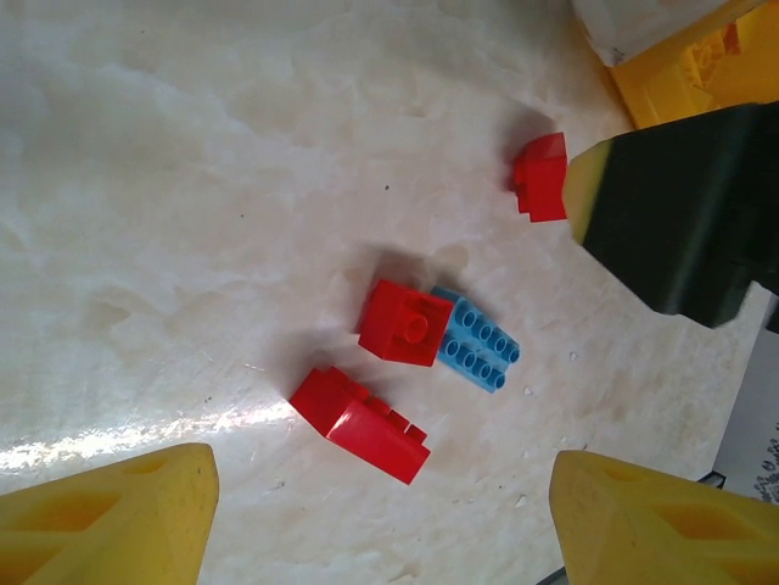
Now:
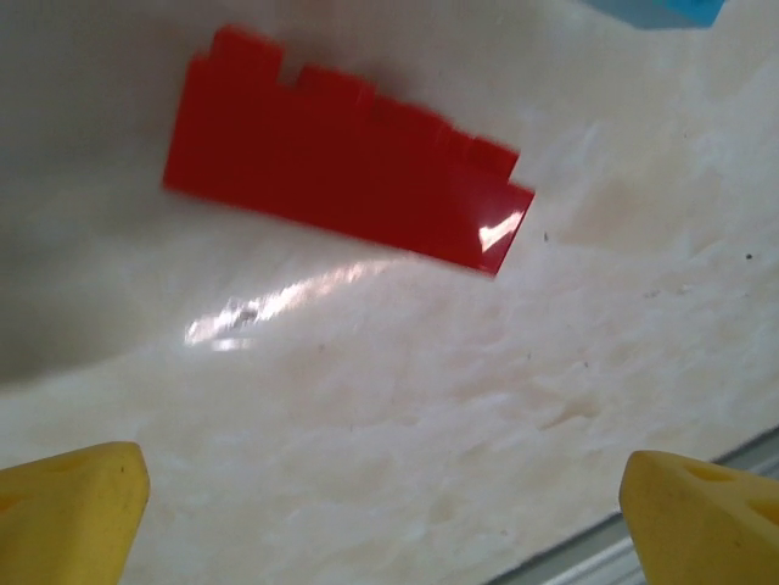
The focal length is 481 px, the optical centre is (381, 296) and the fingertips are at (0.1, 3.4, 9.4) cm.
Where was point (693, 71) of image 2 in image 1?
[484, 398]
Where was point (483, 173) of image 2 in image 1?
[414, 441]
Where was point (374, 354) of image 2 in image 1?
[325, 516]
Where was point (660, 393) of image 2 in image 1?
[452, 564]
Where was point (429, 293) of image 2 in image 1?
[361, 484]
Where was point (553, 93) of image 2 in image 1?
[432, 399]
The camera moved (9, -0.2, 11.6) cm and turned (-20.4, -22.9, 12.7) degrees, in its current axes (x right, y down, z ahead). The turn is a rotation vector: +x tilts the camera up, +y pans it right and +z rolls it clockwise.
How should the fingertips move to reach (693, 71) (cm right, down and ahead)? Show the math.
In image 1: (484, 398)
Lens distortion: small
Corrected for the turn = (484, 398) rotated by (20.4, 22.9, -12.7) degrees = (722, 172)
Shift in y = 172 − 71 = 101 px
Pixels from centre = 172 − 296 = -124 px
Depth = (focal length × move down − pixels from centre × move ahead) / shift = (481 × (-0.2) − (-124) × 11.6) / 101 = (-96.2 − (-1438.4)) / 101 = 1342.2 / 101 = 13.3 cm
Right of the camera ≈ 8.8 cm
Down from the camera ≈ -6.3 cm
From the fingertips = (right, down, depth) − fingertips = (8.8, -6.3, 13.3) − (0.1, 3.4, 9.4) = (8.7, -9.7, 3.9) cm
Is that point where the fingertips would close? no
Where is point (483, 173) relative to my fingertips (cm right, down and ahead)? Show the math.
In image 1: (414, 441)
Lens distortion: small
Corrected for the turn = (414, 441) rotated by (20.4, 22.9, -12.7) degrees = (634, 237)
Shift in x = 634 − 483 = 151 px
Pixels from centre = 634 − 381 = 253 px
Depth = (focal length × move right − pixels from centre × move ahead) / shift = (481 × 9 − 253 × 11.6) / 151 = (4329 − 2934.8) / 151 = 1394.2 / 151 = 9.2 cm
Right of the camera = (x − centre x) × depth / focal length = (483 − 381) × 9.2 / 481 = 2.0 cm
Down from the camera = (y − centre y) × depth / focal length = (173 − 296) × 9.2 / 481 = -2.4 cm
From the fingertips = (right, down, depth) − fingertips = (2.0, -2.4, 9.2) − (0.1, 3.4, 9.4) = (1.9, -5.8, -0.2) cm
Is that point where the fingertips would close? no
